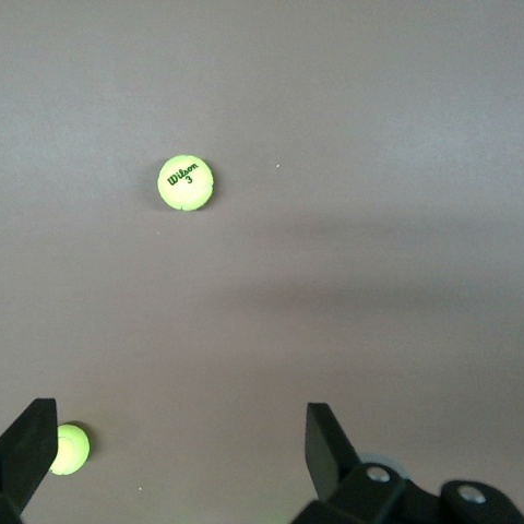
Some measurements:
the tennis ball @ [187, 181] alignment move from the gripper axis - left by 0.02 metres / up by 0.13 metres
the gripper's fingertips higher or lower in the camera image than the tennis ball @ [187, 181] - lower
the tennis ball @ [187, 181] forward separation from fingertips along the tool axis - 0.35 metres
